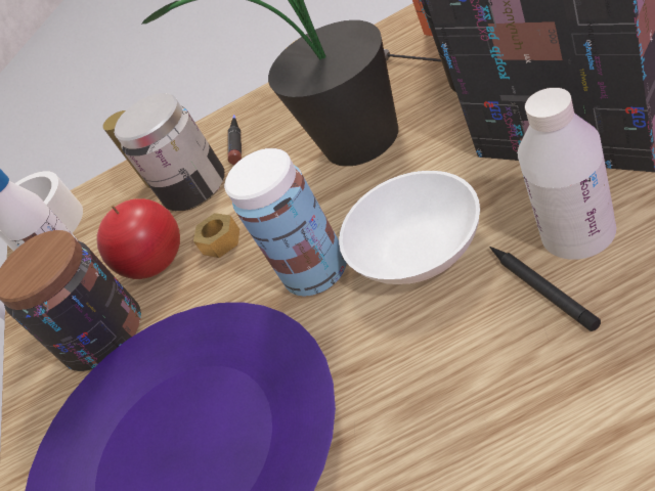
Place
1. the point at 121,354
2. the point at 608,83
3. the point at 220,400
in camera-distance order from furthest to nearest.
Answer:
1. the point at 121,354
2. the point at 220,400
3. the point at 608,83

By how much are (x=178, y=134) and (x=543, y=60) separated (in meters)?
0.362

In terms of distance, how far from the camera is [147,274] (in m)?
0.737

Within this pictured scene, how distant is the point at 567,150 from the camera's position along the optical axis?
1.685 feet

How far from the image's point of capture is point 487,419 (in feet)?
1.700

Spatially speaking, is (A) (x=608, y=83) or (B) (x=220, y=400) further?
(B) (x=220, y=400)

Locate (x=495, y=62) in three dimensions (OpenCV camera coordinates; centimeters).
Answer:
(13.3, -14.4, 60.1)

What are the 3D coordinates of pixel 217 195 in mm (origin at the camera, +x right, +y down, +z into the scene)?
(-117, -53, 815)

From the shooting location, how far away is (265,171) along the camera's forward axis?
0.591 meters

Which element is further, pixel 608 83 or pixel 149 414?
pixel 149 414

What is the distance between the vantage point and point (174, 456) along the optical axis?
59.5 cm

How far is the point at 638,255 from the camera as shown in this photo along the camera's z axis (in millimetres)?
561

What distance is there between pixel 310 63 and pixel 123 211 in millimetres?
226

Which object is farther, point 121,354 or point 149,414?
point 121,354

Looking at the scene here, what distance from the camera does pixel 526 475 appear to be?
482 mm

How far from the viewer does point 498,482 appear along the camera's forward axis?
1.595 feet

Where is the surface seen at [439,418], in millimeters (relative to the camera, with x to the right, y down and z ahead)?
(78, 121, 533)

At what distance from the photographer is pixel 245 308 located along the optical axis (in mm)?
657

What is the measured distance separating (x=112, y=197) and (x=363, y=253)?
0.378m

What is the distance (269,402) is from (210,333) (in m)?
0.098

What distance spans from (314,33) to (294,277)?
228mm

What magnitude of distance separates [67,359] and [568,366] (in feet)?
1.422

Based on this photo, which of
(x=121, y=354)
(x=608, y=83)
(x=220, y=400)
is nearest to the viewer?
(x=608, y=83)
